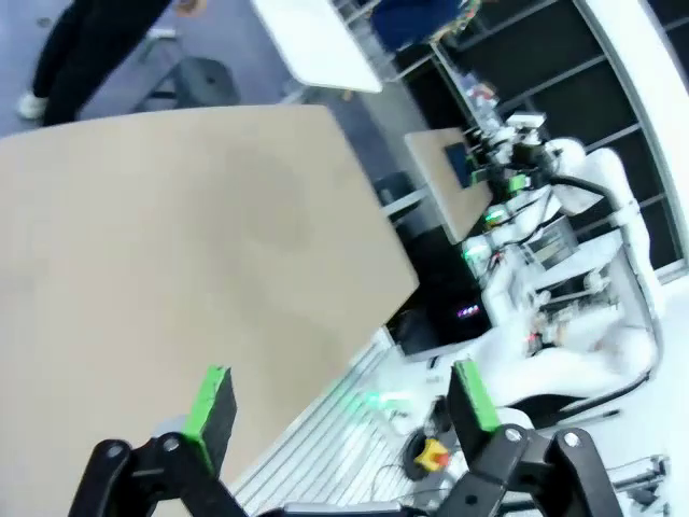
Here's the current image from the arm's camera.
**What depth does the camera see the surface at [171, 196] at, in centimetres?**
58.4 cm

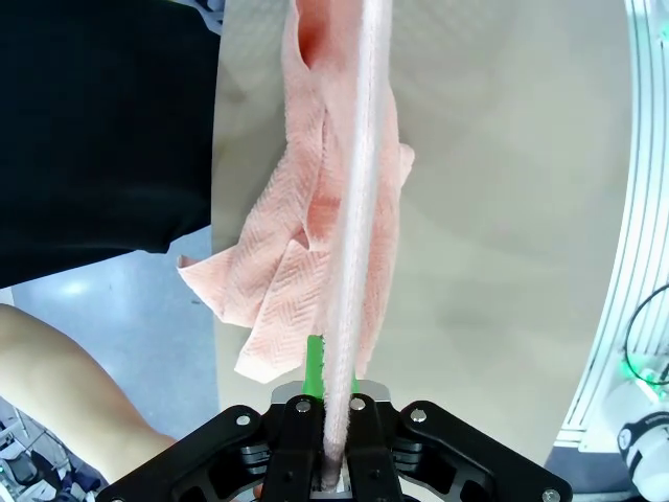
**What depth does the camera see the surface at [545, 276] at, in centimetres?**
45.2 cm

